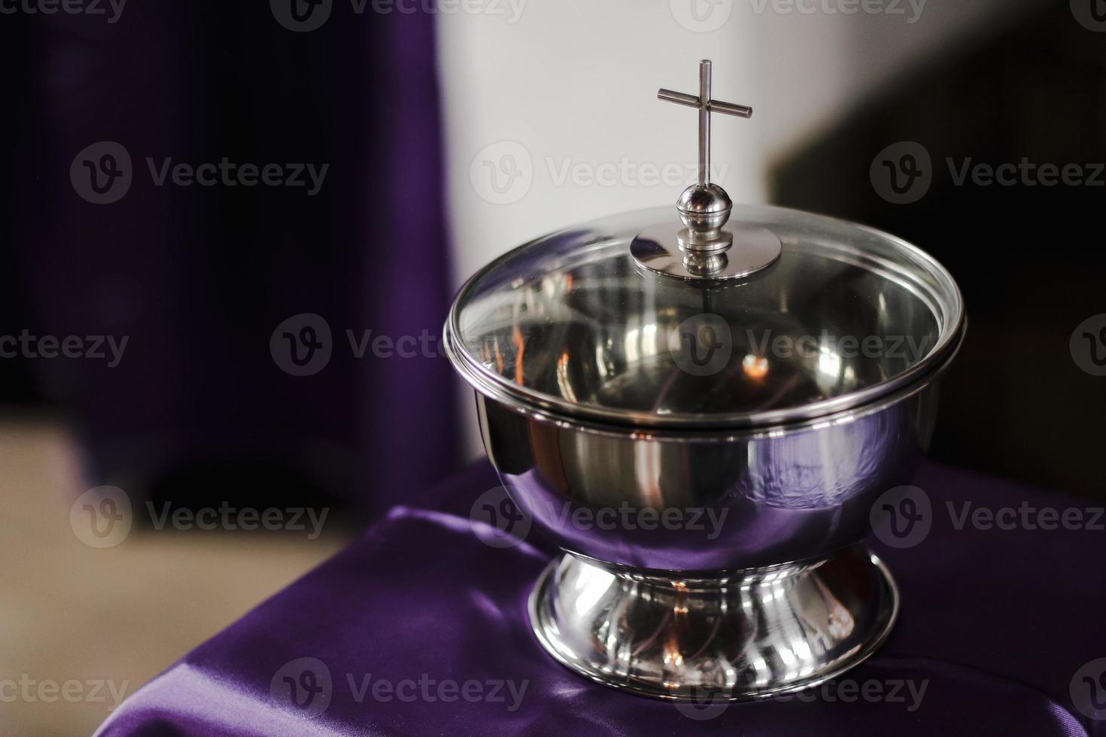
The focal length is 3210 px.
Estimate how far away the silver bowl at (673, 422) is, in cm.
146.5
